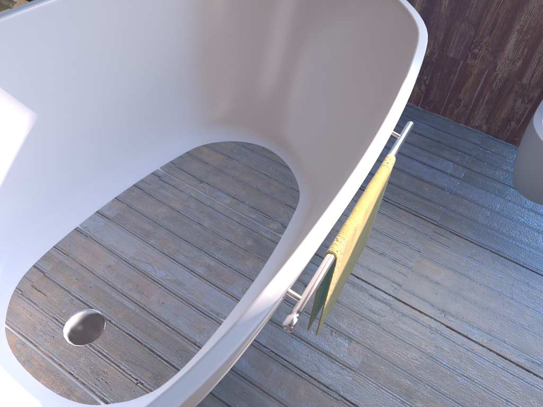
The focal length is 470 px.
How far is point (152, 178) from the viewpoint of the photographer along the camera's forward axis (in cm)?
187

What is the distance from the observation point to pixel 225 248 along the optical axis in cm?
166

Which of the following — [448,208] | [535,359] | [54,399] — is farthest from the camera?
[448,208]

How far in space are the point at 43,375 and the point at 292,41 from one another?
1.50 metres

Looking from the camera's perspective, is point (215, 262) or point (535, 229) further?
point (535, 229)

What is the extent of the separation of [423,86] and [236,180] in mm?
1040

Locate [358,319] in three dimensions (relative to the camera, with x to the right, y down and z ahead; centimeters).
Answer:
(28, 37, 150)

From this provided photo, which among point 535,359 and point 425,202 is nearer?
point 535,359

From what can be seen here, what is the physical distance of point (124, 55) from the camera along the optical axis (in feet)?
5.62

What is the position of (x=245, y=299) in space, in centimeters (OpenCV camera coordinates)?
(-9, 31, 152)

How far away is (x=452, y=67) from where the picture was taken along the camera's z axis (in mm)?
2097

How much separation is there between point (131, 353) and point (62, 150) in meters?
0.75

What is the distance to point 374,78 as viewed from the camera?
1.68 meters

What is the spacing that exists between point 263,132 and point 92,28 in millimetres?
791

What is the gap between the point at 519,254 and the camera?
1.72 meters

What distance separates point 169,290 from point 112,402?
0.37 metres

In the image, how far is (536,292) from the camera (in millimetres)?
1615

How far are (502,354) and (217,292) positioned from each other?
912 mm

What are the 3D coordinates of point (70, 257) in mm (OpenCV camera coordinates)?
(-681, 184, 1595)

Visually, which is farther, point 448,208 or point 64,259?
point 448,208

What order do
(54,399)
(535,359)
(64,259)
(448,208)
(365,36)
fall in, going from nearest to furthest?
(54,399) → (535,359) → (64,259) → (365,36) → (448,208)

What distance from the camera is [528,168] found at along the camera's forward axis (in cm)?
170

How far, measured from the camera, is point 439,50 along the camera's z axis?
2.08 m
